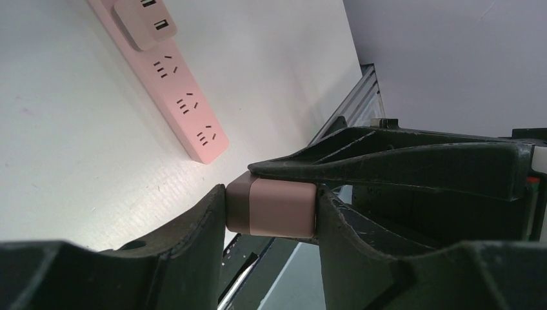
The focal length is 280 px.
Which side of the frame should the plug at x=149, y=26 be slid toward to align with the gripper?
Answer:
right
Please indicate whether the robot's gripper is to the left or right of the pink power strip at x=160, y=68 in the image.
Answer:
right
